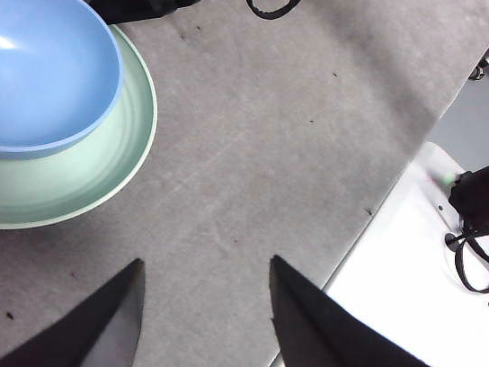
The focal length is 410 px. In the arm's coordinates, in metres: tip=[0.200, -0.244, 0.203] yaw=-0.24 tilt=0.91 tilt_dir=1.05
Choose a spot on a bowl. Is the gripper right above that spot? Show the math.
Bowl: pixel (4, 55)
Where the gripper would land: (118, 341)
Offset right in the picture ≈ -0.105 m
Offset up in the picture ≈ 0.180 m
Picture right, in the arm's axes = (cos(yaw), sin(yaw)) = (cos(-0.24), sin(-0.24)) = (0.971, -0.238)
Picture up, in the arm's axes = (-sin(yaw), cos(yaw)) = (0.238, 0.971)
Move = offset right * picture right + offset up * picture up = -0.105 * (0.971, -0.238) + 0.180 * (0.238, 0.971) = (-0.059, 0.200) m
Target = tip + move = (0.200, -0.244) + (-0.059, 0.200) = (0.141, -0.044) m
Length of the move = sqrt((-0.059)^2 + 0.200^2) = 0.209 m
Lined up (within 0.02 m)? 0.209 >= 0.02, so no
